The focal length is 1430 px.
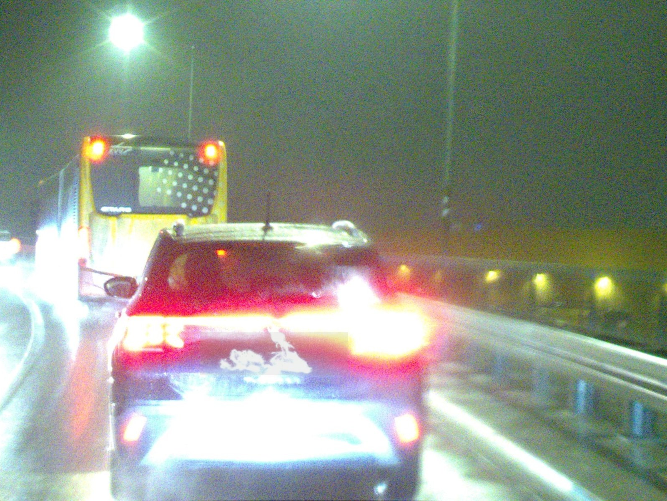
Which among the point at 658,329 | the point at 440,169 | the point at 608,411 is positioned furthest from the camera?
the point at 658,329

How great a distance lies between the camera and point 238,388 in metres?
6.80

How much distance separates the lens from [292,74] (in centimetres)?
677

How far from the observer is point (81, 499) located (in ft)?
26.8

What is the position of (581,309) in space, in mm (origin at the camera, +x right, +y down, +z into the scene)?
(3458, 810, 19987)

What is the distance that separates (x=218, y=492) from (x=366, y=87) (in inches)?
80.9

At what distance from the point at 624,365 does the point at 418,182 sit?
9.13ft

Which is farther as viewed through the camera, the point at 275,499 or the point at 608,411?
the point at 608,411

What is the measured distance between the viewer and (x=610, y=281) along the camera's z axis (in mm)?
19185

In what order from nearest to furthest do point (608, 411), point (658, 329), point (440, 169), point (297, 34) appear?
point (297, 34) → point (440, 169) → point (608, 411) → point (658, 329)

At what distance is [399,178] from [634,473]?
9.41ft

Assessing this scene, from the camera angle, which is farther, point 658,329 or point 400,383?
point 658,329

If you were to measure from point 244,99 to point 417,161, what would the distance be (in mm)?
890

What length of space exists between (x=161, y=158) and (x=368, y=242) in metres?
16.6

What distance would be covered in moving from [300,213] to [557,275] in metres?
15.0

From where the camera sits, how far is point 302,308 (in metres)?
6.85

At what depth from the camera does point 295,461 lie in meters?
6.77

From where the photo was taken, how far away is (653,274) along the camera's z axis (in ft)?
58.2

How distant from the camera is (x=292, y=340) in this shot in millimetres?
6838

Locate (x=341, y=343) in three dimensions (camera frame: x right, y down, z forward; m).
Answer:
(0.04, 0.44, 6.85)

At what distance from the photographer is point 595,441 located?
9962mm

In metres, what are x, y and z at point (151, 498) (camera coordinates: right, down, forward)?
(-0.86, 1.16, 6.71)

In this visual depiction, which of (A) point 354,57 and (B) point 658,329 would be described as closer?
(A) point 354,57
